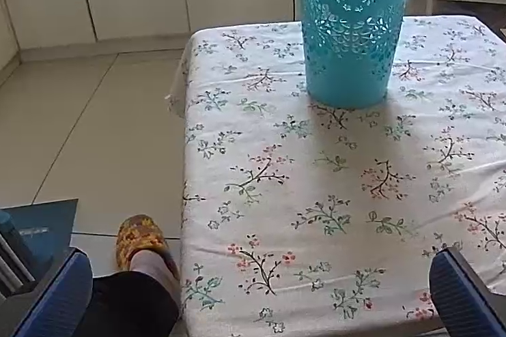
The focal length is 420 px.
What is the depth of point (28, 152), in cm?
113.0
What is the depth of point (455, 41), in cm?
60.7
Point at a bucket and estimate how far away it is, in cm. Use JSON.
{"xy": [349, 21], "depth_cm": 40.8}
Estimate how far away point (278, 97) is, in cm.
51.0
